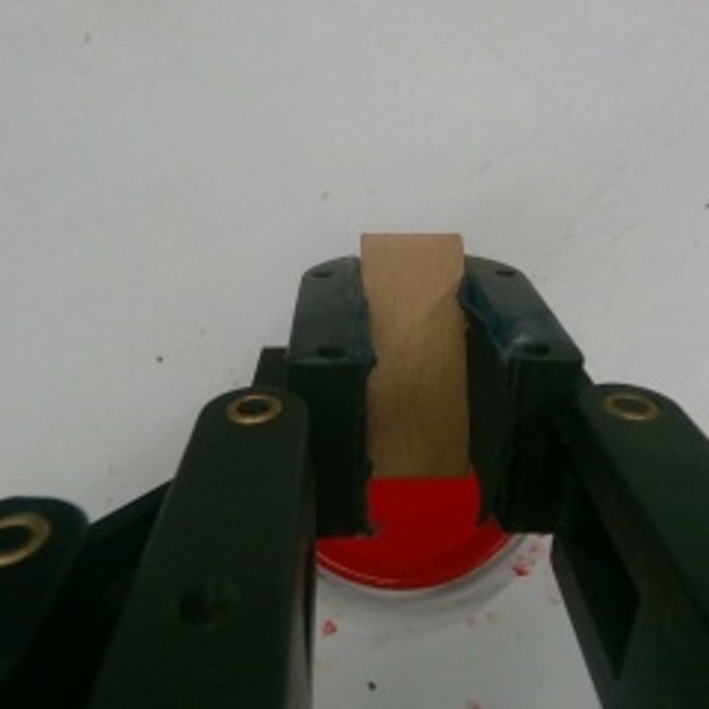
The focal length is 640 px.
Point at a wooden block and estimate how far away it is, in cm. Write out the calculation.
Position in the image: (412, 261)
Edges: (411, 236), (420, 478)
Apparent span = √((420 − 411)² + (478 − 236)²) = 242 px
Physical span ≈ 3.9 cm
Depth = focal length × physical span / apparent span = 640 × 3.9 / 242 = 10.3 cm
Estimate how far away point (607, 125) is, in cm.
21.2
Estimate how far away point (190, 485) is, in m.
0.065
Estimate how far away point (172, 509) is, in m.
0.062
